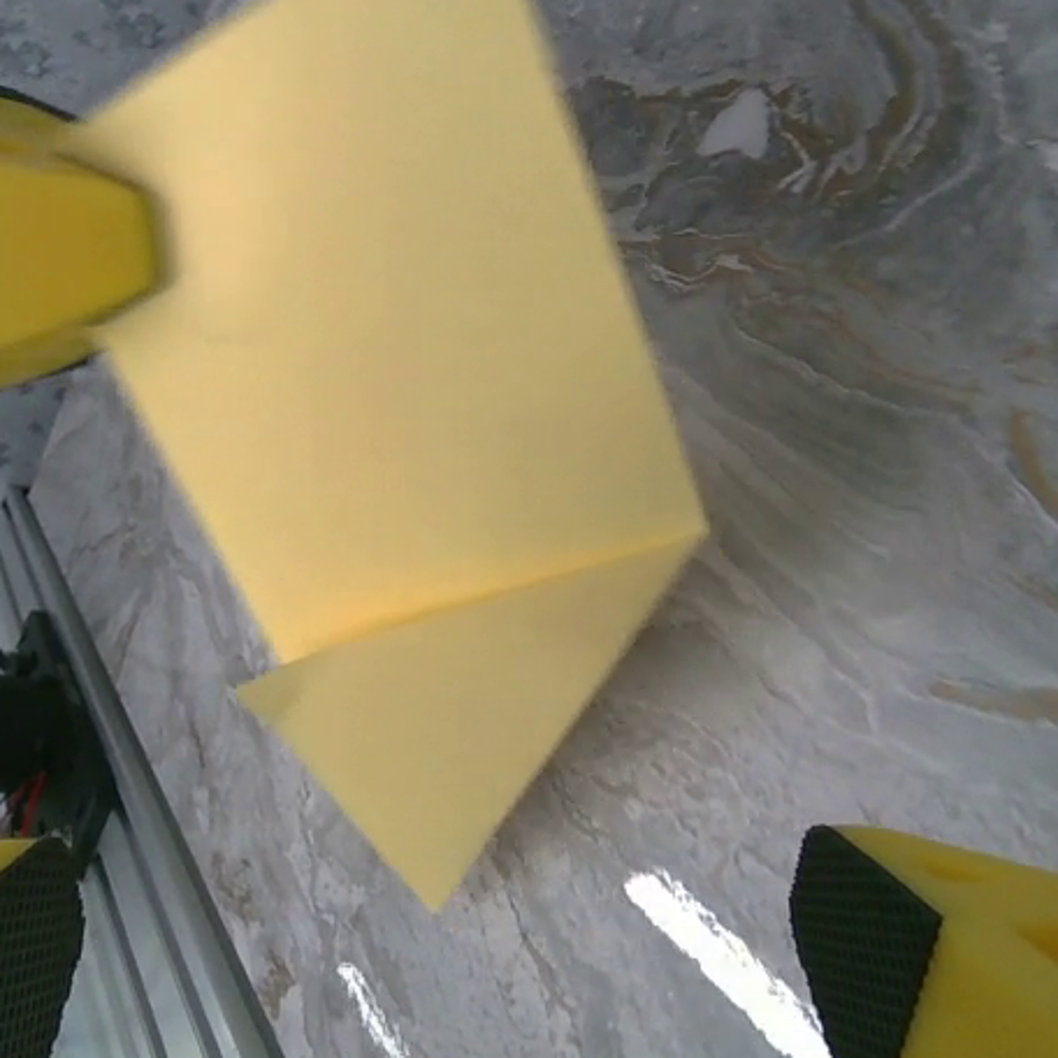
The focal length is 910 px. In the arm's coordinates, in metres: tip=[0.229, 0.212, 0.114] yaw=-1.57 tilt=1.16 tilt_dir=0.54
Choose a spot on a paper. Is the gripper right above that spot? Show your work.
Paper: pixel (388, 374)
Going straight down, the gripper lands at: (899, 907)
Offset right in the image ≈ -0.019 m
Offset up in the image ≈ 0.078 m
Image right, in the arm's axes = (cos(yaw), sin(yaw)) = (cos(-1.57), sin(-1.57)) = (0.001, -1.000)
Image up, in the arm's axes = (-sin(yaw), cos(yaw)) = (1.000, 0.001)
Move = offset right × image right + offset up × image up = -0.019 × (0.001, -1.000) + 0.078 × (1.000, 0.001) = (0.078, 0.019) m
New position = tip + move = (0.229, 0.212) + (0.078, 0.019) = (0.307, 0.231) m
Length of the move = √(0.078² + 0.019²) = 0.080 m
Lined up (within 0.02 m)? 0.080 ≥ 0.02, so no
